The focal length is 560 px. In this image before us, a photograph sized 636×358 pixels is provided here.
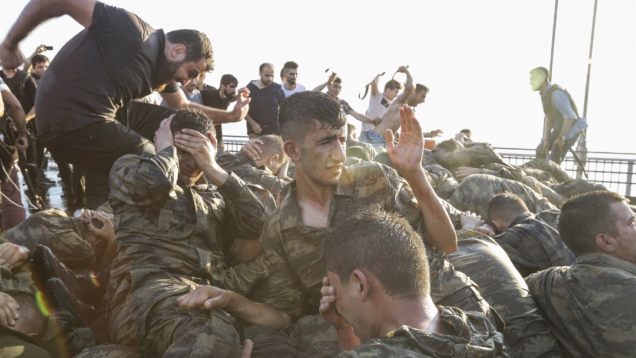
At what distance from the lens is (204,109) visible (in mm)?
4537

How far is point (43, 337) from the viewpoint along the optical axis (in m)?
2.75

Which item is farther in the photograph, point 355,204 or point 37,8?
point 37,8

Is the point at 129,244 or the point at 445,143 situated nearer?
the point at 129,244

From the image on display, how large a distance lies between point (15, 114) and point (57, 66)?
284 centimetres

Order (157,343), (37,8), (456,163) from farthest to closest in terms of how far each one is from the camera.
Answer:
(456,163) → (37,8) → (157,343)

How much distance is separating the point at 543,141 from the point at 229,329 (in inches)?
332

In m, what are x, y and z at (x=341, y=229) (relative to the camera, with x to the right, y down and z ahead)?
(0.09, 0.18, 2.01)

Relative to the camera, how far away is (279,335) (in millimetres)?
2730

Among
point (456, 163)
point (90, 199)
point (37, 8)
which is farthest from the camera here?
point (456, 163)

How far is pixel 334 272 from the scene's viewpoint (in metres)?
1.97

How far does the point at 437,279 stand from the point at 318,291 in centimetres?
62

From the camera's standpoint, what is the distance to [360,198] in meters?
2.73

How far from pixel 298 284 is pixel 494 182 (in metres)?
3.45

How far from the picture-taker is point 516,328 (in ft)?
9.17

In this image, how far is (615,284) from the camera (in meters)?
2.64

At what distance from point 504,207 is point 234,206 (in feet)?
7.32

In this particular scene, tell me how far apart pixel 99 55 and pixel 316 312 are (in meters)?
2.14

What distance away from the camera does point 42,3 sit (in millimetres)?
3301

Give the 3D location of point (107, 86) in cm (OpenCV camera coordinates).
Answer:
(-137, -60, 362)

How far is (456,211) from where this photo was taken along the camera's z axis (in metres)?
4.57

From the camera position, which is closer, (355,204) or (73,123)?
(355,204)

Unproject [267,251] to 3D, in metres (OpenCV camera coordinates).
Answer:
(-0.26, 0.37, 2.83)
